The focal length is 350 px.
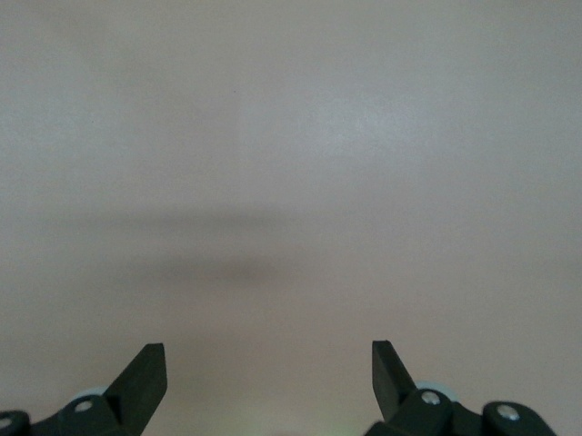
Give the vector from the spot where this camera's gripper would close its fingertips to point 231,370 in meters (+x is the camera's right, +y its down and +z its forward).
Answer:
(-0.104, 0.222, 0.490)

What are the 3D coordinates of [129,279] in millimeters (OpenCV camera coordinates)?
(-296, 108, 633)

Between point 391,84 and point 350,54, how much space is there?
0.269 feet

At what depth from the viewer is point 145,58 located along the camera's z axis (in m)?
0.578

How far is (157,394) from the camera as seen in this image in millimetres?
144

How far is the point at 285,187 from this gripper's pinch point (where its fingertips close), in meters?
0.453

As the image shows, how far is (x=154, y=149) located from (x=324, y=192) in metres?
0.299

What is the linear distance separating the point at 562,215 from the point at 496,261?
0.133 m

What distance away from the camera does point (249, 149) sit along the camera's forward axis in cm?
59.5

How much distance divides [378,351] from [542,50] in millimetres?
641

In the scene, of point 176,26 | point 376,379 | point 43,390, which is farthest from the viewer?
point 43,390

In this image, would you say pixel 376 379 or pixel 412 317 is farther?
pixel 412 317

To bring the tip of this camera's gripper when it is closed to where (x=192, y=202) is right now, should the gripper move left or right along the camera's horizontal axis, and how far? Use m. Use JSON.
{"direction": "left", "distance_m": 0.164}

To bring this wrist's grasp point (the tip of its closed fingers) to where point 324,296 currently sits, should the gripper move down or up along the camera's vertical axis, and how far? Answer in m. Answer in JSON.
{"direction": "down", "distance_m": 0.078}

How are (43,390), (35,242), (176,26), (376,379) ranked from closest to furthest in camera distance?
(376,379) < (176,26) < (35,242) < (43,390)

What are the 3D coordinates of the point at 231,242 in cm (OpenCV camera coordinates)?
(-10.8, 4.0, 61.8)

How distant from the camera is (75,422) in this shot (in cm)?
9.7

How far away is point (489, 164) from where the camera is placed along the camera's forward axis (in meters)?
0.589

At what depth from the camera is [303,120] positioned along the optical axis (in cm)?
58.6

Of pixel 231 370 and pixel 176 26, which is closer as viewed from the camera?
pixel 176 26

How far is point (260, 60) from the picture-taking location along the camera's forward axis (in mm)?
574

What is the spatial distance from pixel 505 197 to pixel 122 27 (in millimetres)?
700

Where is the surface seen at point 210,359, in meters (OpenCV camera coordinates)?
(-0.154, 0.260, 0.651)

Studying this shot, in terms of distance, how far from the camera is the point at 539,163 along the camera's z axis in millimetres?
587

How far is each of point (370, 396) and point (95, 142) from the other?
67.4cm

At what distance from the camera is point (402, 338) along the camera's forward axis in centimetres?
63.7

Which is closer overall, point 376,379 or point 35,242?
point 376,379
